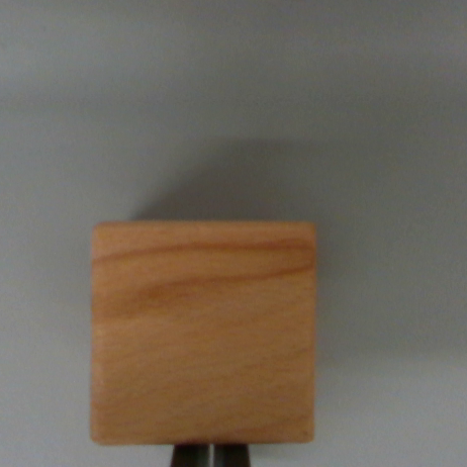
Looking at the picture, what's the actual width of the light wooden cube? Round it. Write numbers in words. Answer: Four centimetres.
